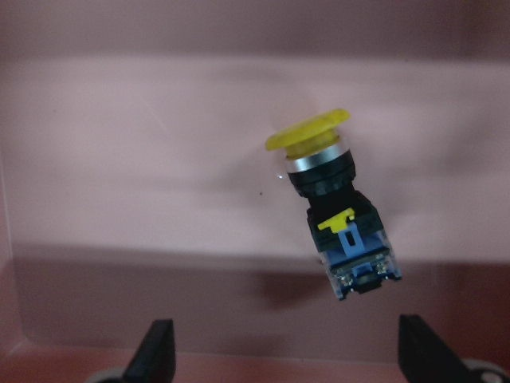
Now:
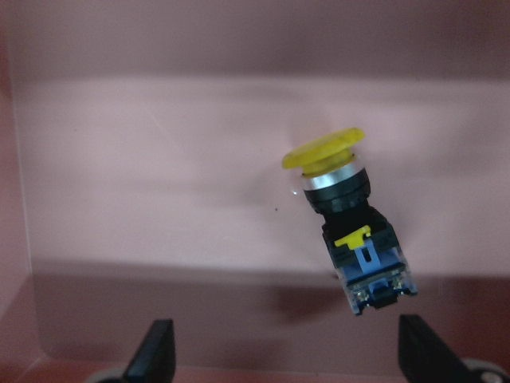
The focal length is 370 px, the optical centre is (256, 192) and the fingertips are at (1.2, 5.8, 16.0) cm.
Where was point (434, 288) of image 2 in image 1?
[421, 274]
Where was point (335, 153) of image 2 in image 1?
[318, 134]
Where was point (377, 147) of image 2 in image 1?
[364, 130]
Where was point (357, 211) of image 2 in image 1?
[341, 194]
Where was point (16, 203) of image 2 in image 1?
out of view
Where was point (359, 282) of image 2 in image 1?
[343, 266]
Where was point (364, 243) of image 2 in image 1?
[347, 227]
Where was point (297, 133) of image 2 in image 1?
[283, 115]
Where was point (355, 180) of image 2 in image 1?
[340, 162]
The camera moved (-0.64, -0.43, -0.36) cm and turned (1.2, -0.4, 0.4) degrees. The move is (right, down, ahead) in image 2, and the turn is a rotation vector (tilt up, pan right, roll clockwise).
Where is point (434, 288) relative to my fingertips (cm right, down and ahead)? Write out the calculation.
In image 1: (421, 274)
Lens distortion: small
With the camera's turn undone = (421, 274) rotated by (-1.2, 0.4, -0.4) degrees = (426, 281)
Shift in x = 426 − 434 = -8 px, too small to triangulate
Estimated depth ≈ 19.6 cm
Right of the camera = (x − centre x) × depth / focal length = (434 − 256) × 19.6 / 370 = 9.4 cm
Down from the camera = (y − centre y) × depth / focal length = (288 − 192) × 19.6 / 370 = 5.1 cm
Offset = (right, down, depth) − fingertips = (9.4, 5.1, 19.6) − (1.2, 5.8, 16.0) = (8.2, -0.7, 3.6) cm
Between the fingers? no
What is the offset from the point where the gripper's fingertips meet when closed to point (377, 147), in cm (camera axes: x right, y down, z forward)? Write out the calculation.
In image 1: (364, 130)
Lens distortion: small
With the camera's turn undone = (364, 130) rotated by (-1.2, 0.4, -0.4) degrees = (366, 137)
Shift in x = 366 − 377 = -11 px
Pixels from centre = 366 − 256 = 110 px
Depth = (focal length × move right − pixels from centre × move ahead) / shift = (370 × (-0.64) − 110 × (-0.36)) / (-11) = (-236.8 − (-39.6)) / (-11) = -197.2 / (-11) = 17.9 cm
Right of the camera = (x − centre x) × depth / focal length = (377 − 256) × 17.9 / 370 = 5.9 cm
Down from the camera = (y − centre y) × depth / focal length = (147 − 192) × 17.9 / 370 = -2.2 cm
Offset = (right, down, depth) − fingertips = (5.9, -2.2, 17.9) − (1.2, 5.8, 16.0) = (4.7, -8.0, 1.9) cm
Between the fingers? no
